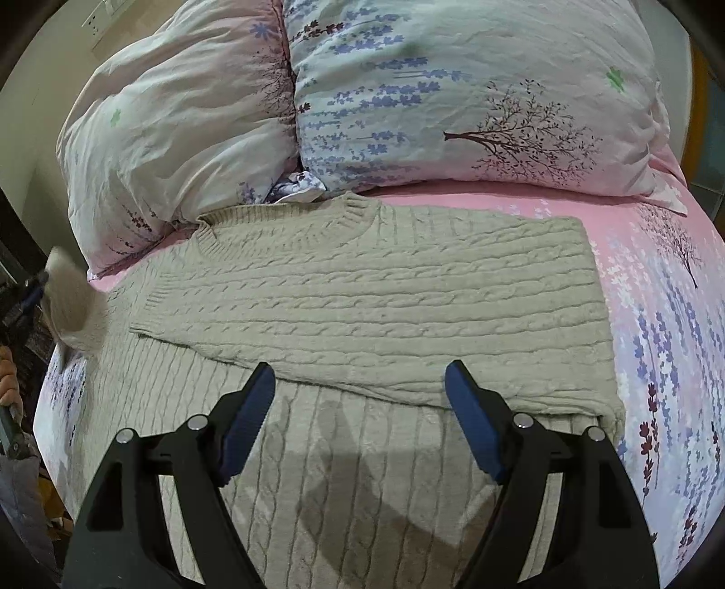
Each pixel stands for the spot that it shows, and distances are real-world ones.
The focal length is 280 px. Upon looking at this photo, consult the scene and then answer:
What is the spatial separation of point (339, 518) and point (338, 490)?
0.053ft

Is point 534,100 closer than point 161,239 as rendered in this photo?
Yes

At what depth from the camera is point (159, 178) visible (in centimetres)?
23.9

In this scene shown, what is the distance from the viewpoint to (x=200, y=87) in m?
0.186

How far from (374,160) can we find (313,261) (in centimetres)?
10.5

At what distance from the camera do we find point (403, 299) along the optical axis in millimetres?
178

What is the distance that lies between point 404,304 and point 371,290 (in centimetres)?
2.6

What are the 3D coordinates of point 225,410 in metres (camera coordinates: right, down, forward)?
(-0.045, 0.038, 0.079)

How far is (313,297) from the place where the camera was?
197 millimetres

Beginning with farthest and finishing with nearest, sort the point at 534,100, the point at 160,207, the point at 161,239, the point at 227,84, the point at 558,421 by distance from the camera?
the point at 161,239
the point at 160,207
the point at 227,84
the point at 534,100
the point at 558,421

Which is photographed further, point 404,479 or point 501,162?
point 501,162

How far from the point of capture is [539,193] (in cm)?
21.2

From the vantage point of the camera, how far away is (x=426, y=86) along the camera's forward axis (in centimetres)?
16.8

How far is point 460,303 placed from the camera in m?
0.166

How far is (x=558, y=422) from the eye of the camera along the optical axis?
0.106 metres

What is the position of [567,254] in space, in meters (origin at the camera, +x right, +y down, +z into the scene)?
(0.139, -0.027, 0.149)

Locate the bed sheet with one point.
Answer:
(657,281)

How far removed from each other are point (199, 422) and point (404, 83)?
247mm
